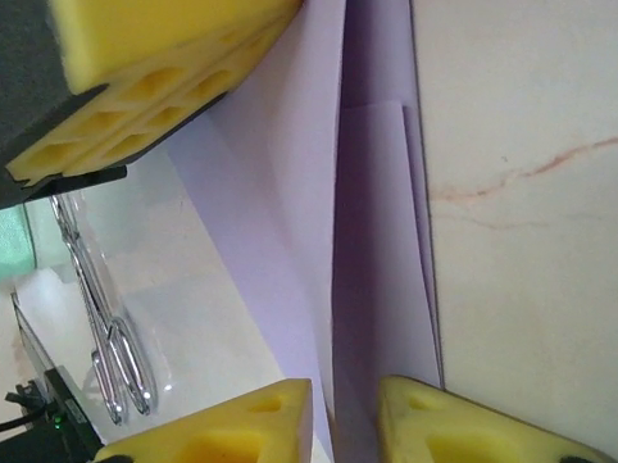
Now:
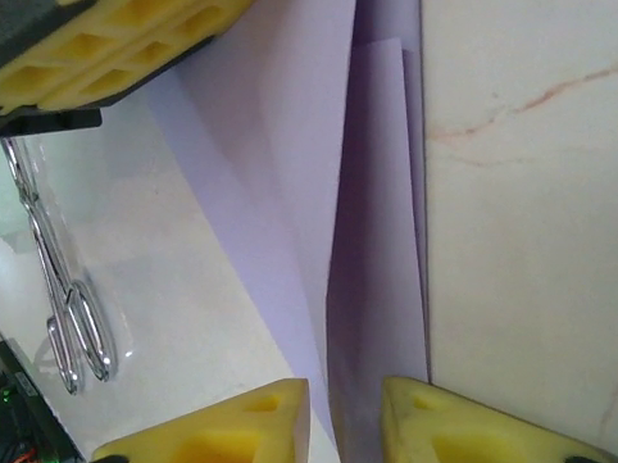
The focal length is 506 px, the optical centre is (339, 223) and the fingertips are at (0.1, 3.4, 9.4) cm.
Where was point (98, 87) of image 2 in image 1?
[118, 151]
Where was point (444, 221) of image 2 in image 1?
[460, 281]
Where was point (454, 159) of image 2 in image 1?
[467, 220]
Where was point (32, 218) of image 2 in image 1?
[74, 256]
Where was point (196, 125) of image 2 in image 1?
[210, 172]
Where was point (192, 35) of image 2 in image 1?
[204, 95]
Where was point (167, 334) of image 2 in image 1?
[202, 372]
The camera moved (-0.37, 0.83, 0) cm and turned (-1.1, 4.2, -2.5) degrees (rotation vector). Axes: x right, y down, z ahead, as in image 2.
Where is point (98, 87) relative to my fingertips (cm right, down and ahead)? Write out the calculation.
Same point in image 1: (118, 151)
Lens distortion: small
With the camera's turn undone = (118, 151) rotated by (1.1, -4.2, 2.5) degrees = (75, 128)
Parallax in y = 128 - 87 = 41 px
Pixels from centre = 128 - 223 = -95 px
Depth = (focal length * move down - pixels from centre * move ahead) / parallax = (506 * 0.83 - (-95) * 0) / 41 = (419.98 - 0) / 41 = 419.98 / 41 = 10.2 cm
Right of the camera = (x - centre x) * depth / focal length = (98 - 339) * 10.2 / 506 = -4.9 cm
Down from the camera = (y - centre y) * depth / focal length = (87 - 223) * 10.2 / 506 = -2.7 cm
From the fingertips = (right, down, depth) - fingertips = (-4.9, -2.7, 10.2) - (0.1, 3.4, 9.4) = (-5.0, -6.1, 0.8) cm
Between the fingers? no
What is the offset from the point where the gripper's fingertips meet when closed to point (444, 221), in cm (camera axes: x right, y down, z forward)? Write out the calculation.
Same point in image 1: (460, 281)
Lens distortion: small
With the camera's turn undone = (460, 281) rotated by (1.1, -4.2, 2.5) degrees = (419, 275)
Parallax in y = 275 - 221 = 54 px
Pixels from centre = 275 - 223 = 52 px
Depth = (focal length * move down - pixels from centre * move ahead) / parallax = (506 * 0.83 - 52 * 0) / 54 = (419.98 - 0) / 54 = 419.98 / 54 = 7.8 cm
Right of the camera = (x - centre x) * depth / focal length = (444 - 339) * 7.8 / 506 = 1.6 cm
Down from the camera = (y - centre y) * depth / focal length = (221 - 223) * 7.8 / 506 = 0.0 cm
From the fingertips = (right, down, depth) - fingertips = (1.6, 0.0, 7.8) - (0.1, 3.4, 9.4) = (1.5, -3.4, -1.6) cm
Between the fingers? no
